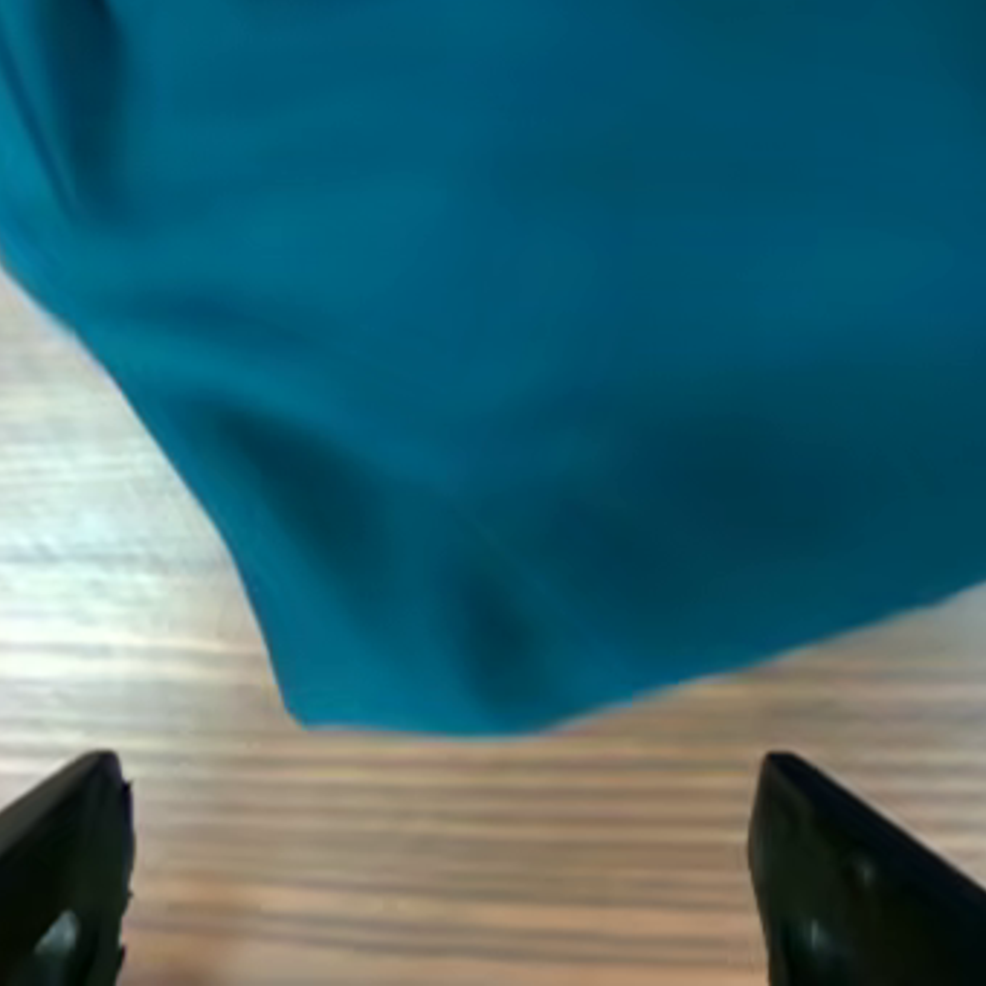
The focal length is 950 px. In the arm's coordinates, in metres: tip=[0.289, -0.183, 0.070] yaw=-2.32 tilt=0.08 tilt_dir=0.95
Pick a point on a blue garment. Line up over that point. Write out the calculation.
Blue garment: at (662, 288)
Where the gripper would land: (481, 455)
Offset right in the picture ≈ 0.029 m
Offset up in the picture ≈ 0.031 m
Picture right, in the arm's axes = (cos(yaw), sin(yaw)) = (cos(-2.32), sin(-2.32)) = (-0.681, -0.732)
Picture up, in the arm's axes = (-sin(yaw), cos(yaw)) = (0.732, -0.681)
Move = offset right × picture right + offset up × picture up = 0.029 × (-0.681, -0.732) + 0.031 × (0.732, -0.681) = (0.003, -0.042) m
Target = tip + move = (0.289, -0.183) + (0.003, -0.042) = (0.292, -0.225) m
Length of the move = √(0.003² + (-0.042)²) = 0.042 m
Lined up before the move (within 0.02 m)? 0.042 ≥ 0.02, so no
